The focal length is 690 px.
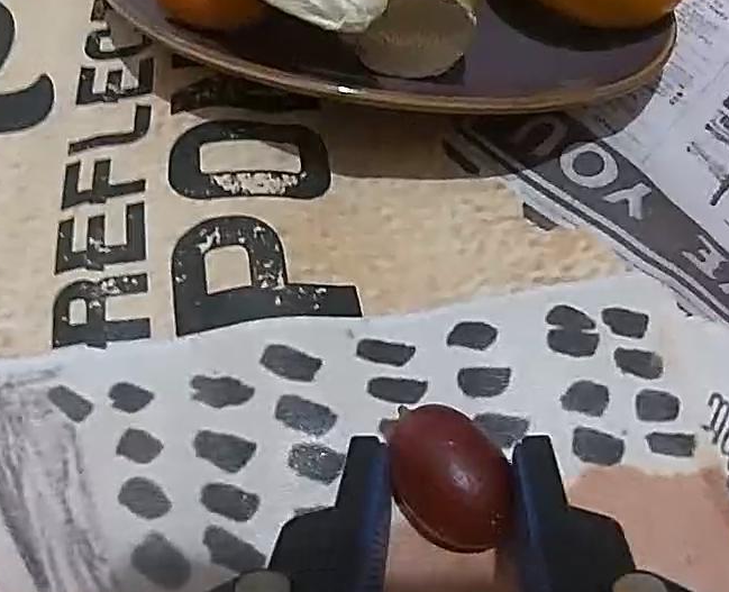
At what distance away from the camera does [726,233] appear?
0.175 metres

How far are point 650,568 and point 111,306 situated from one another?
0.405 ft

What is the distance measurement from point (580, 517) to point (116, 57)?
0.570 feet

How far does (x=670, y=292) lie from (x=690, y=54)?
0.373ft

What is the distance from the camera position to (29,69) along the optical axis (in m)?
0.180

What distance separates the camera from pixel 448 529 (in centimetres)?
11.6

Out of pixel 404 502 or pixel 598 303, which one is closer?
pixel 404 502

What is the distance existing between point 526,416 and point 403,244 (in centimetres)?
5.0

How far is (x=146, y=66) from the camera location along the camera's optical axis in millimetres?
185

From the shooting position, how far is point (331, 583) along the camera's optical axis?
0.084m

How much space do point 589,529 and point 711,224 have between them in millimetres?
121

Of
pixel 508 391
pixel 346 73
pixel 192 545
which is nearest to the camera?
pixel 192 545

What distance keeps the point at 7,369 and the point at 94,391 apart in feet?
0.073

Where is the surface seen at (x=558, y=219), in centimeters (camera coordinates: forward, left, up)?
(16.8, -4.9, 1.9)

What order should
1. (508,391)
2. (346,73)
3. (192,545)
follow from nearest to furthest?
(192,545)
(508,391)
(346,73)

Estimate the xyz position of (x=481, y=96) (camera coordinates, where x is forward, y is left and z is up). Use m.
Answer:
(0.152, -0.026, 0.046)

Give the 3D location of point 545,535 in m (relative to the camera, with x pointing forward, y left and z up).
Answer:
(0.090, -0.025, -0.034)

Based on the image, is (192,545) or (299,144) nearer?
(192,545)

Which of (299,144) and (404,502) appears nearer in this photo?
(404,502)

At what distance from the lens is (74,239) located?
15.2cm

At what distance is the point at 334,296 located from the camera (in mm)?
151

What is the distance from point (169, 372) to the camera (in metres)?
0.138

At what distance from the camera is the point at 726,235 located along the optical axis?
17.5cm
